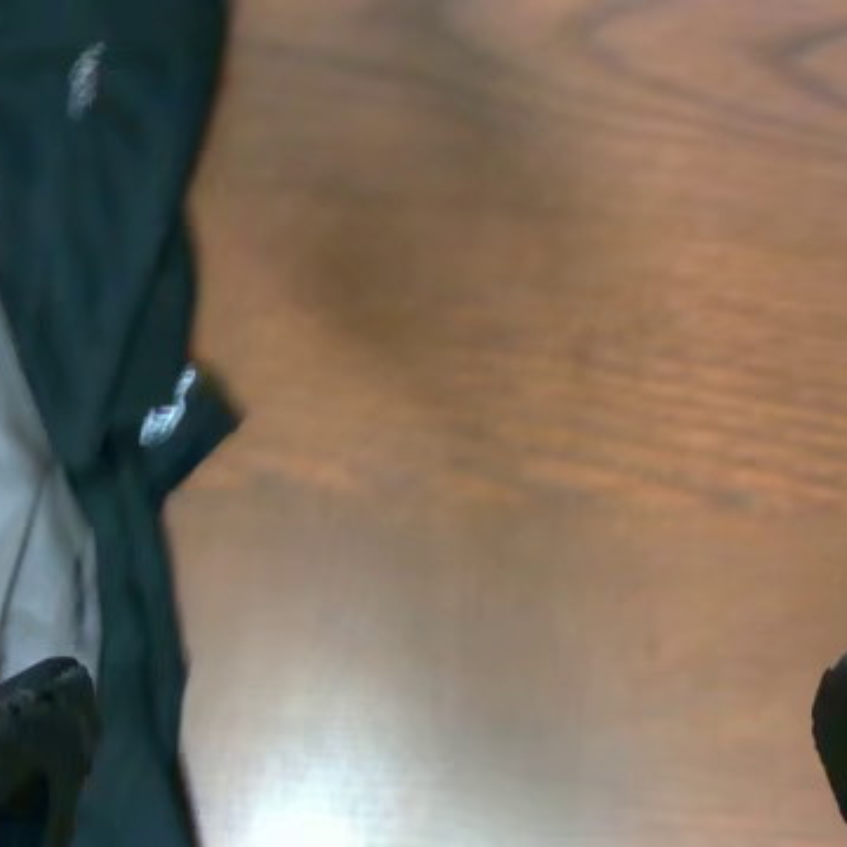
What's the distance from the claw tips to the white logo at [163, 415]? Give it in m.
Around 0.283 m, I'd say.
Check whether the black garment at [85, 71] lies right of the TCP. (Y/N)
N
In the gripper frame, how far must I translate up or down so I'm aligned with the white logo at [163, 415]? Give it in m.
For the arm to point straight at the white logo at [163, 415], its up/down shift in the tool frame is 0.075 m down.
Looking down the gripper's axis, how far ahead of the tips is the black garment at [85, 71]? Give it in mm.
Approximately 317 mm.
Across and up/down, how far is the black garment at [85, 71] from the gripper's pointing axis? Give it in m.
The gripper should go 0.174 m left and 0.064 m up.
